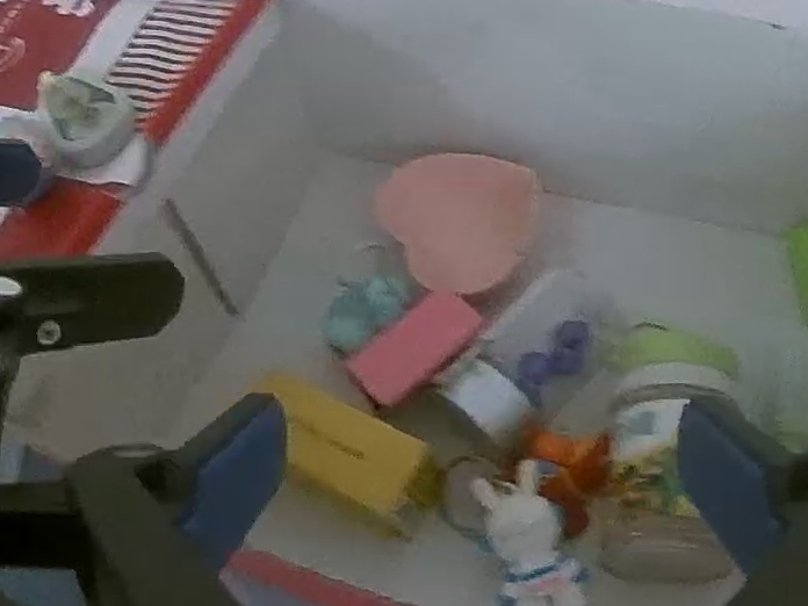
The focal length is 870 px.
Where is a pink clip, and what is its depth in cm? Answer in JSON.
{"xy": [412, 350], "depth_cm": 31.3}
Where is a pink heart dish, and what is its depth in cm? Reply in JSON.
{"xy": [462, 217], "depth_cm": 35.9}
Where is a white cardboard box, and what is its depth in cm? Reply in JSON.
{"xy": [620, 103], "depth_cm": 33.4}
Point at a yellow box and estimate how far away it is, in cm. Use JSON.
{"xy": [350, 453], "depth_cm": 28.7}
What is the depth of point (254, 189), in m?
0.363
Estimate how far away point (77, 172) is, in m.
0.436
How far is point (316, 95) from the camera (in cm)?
38.7
